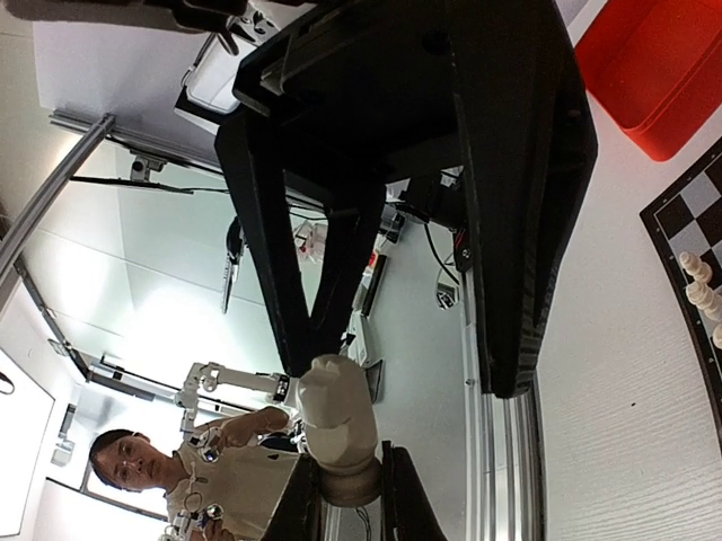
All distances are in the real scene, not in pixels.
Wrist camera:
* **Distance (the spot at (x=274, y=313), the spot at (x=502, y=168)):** 70 millimetres
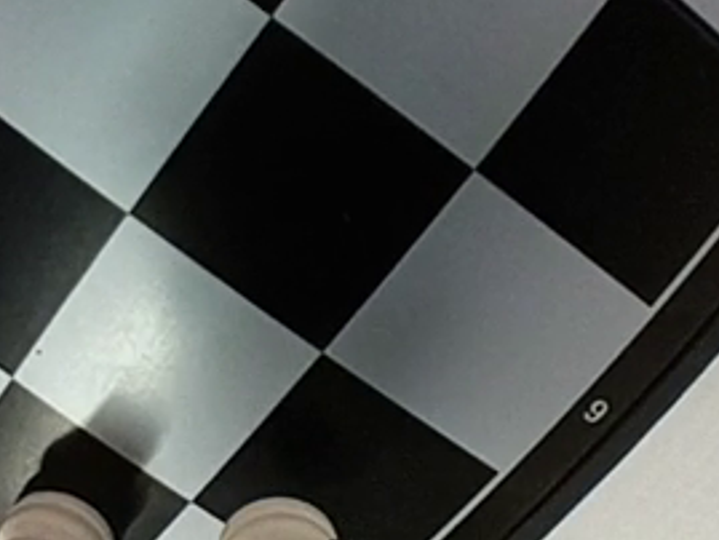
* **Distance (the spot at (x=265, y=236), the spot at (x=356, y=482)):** 39 millimetres
